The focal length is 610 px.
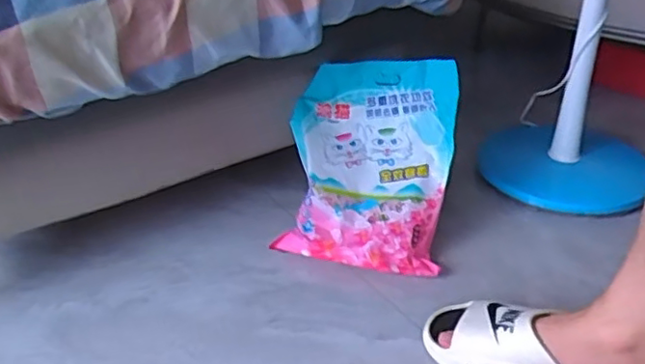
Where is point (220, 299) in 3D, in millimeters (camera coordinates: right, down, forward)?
(-151, 171, 896)

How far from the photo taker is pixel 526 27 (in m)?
1.842

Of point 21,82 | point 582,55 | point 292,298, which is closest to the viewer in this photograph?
point 21,82

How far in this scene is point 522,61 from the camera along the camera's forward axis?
190.0 centimetres

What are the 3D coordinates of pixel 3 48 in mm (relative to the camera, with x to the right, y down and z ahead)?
(-332, -138, 599)

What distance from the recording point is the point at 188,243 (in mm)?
1001

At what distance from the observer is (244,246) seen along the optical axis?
3.300 feet

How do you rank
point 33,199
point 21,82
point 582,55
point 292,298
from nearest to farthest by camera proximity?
point 21,82
point 33,199
point 292,298
point 582,55

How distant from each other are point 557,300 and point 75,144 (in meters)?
0.727

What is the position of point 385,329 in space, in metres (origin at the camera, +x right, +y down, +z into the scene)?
(0.082, 0.196, 0.843)

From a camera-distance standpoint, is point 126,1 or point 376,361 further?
point 376,361

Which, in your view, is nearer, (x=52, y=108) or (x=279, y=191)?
(x=52, y=108)

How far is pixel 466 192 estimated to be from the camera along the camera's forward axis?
1.115 metres

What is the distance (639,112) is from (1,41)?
1435mm

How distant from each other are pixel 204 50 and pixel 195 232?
0.383m

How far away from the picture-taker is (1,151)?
2.253 ft

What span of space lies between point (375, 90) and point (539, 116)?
45.3cm

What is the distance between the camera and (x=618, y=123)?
1.533 meters

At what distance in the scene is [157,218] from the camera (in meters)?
1.051

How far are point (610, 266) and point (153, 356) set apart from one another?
0.693 m

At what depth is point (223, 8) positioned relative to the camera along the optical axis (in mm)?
755

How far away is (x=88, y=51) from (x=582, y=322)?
62.3 cm

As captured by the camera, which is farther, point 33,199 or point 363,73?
point 363,73
